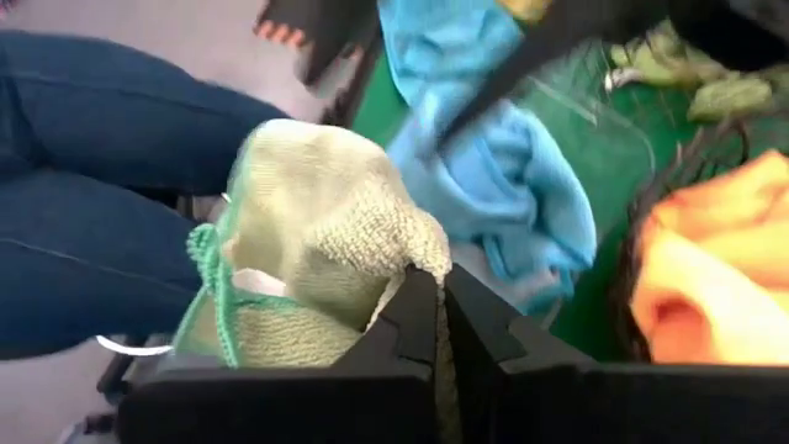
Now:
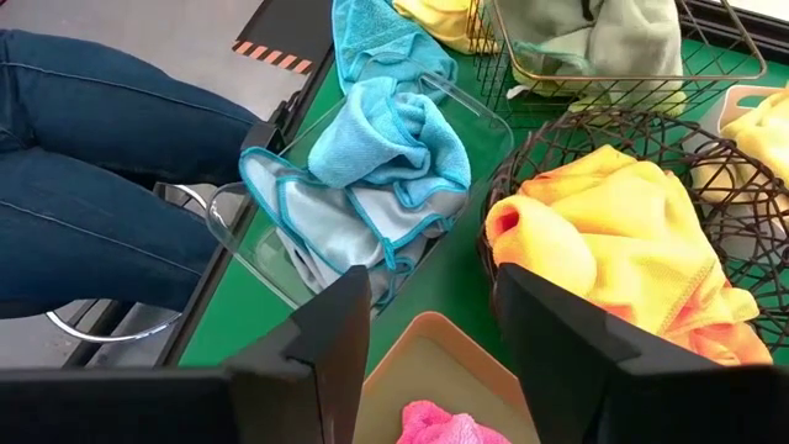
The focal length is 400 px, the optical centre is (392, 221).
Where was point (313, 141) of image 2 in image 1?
hidden
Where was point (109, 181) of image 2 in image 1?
[128, 204]
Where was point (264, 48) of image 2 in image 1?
[287, 27]
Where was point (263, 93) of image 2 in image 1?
[287, 82]
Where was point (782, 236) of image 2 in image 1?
out of view
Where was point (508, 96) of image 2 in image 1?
[609, 85]
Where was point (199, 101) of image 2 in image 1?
[223, 103]
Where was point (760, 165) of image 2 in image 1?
out of view
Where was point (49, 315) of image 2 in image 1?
hidden
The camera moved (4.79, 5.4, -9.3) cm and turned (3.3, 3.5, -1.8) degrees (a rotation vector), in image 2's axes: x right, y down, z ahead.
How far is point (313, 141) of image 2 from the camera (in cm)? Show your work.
Match in image 1: hidden, so can't triangulate
Depth ≈ 48.0 cm
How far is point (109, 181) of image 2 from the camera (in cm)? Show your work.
Match in image 1: (128, 204)
Lens distortion: small
Without the rotation = (128, 204) rotated by (-3.3, -3.5, 1.8) degrees = (92, 218)
Parallax in y = 218 − 181 = 37 px
Pixels from centre = 218 − 221 = -3 px
Depth = (focal length × move down − pixels from centre × move ahead) ÷ parallax = (400 × 5.4 − (-3) × (-9.3)) ÷ 37 = (2160 − 27.9) ÷ 37 = 2132.1 ÷ 37 = 57.6 cm
